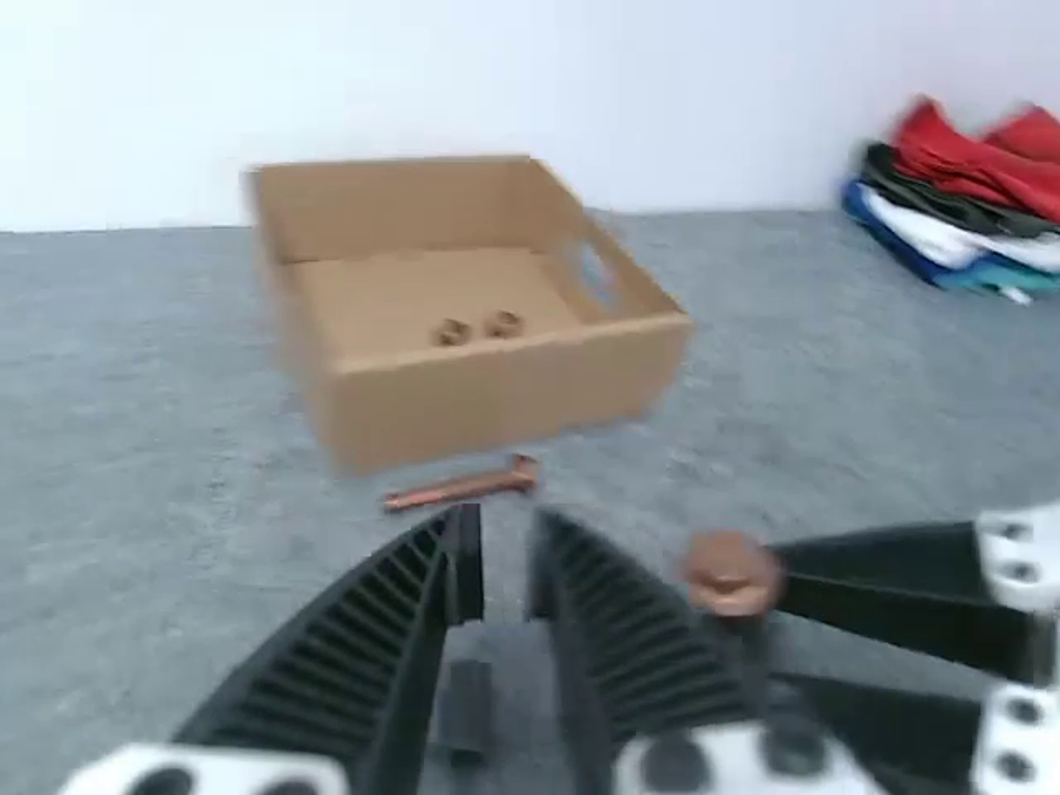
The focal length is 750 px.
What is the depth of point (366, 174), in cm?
45.9
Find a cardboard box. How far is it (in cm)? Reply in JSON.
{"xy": [385, 249], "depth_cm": 49.6}
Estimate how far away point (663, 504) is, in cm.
38.0
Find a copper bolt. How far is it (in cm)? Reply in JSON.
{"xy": [520, 479], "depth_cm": 36.0}
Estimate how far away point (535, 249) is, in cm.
52.9
